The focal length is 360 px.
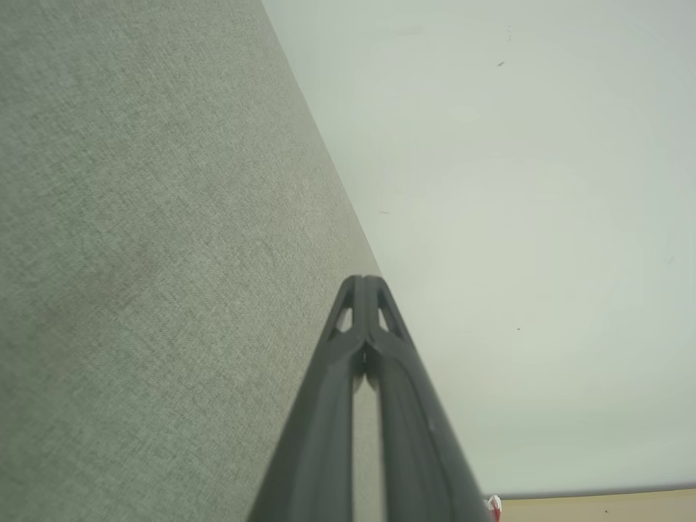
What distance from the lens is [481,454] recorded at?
1175mm

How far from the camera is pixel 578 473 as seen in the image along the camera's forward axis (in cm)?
117.4

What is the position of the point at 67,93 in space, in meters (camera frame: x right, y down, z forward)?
(-0.110, -0.066, 0.134)

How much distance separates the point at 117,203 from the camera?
146 millimetres

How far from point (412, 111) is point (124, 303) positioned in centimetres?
52.5

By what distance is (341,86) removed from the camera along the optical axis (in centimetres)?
54.7

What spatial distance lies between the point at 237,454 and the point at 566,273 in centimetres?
72.6

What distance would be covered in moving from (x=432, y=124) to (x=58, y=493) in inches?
23.19

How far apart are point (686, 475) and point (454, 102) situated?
1454mm

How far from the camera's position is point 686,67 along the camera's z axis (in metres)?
0.467

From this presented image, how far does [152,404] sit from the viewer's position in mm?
146

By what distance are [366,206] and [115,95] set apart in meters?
0.539

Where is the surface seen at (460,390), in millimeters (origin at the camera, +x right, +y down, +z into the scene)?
(309, 352, 981)

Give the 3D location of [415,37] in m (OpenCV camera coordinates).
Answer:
(0.099, -0.323, 0.495)

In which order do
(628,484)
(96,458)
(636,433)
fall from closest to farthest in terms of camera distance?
1. (96,458)
2. (636,433)
3. (628,484)

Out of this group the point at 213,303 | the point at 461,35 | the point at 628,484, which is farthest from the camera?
the point at 628,484

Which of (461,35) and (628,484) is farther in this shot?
(628,484)

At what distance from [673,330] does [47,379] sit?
1.039 meters

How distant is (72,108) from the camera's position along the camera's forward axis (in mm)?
135

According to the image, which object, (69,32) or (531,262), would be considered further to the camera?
(531,262)

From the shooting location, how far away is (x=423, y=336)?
2.853 ft

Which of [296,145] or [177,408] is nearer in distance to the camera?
[177,408]

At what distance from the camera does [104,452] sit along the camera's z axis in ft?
0.418
